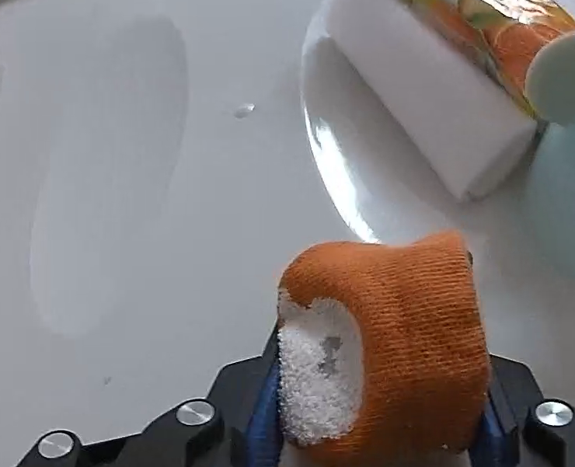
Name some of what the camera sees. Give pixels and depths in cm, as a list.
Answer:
- orange snack wrapper [482, 8]: 14.0 cm
- orange knitted sleeve [397, 350]: 8.2 cm
- white foam block [436, 94]: 15.7 cm
- white lid [63, 187]: 17.9 cm

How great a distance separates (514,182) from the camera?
0.15 meters

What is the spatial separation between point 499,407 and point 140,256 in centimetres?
11.9

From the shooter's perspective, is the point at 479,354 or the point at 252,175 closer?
the point at 479,354

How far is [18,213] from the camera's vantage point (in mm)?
175

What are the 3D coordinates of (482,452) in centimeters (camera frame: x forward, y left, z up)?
(7.6, -3.4, -4.1)

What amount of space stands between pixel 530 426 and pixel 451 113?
0.366ft

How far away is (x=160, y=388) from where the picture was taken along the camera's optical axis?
12.8 centimetres

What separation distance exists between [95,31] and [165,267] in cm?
17.4

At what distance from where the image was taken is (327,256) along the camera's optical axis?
102mm

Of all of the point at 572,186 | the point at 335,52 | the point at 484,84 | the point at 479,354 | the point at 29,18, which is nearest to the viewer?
the point at 479,354

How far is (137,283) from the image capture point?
0.491 feet

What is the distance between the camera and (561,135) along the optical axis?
116mm

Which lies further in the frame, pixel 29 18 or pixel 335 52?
pixel 29 18

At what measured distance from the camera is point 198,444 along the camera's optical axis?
0.08 metres

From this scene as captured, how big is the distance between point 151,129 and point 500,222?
140mm

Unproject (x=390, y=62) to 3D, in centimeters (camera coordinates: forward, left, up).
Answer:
(17.4, -3.8, 6.6)

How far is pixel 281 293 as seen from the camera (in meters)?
0.11
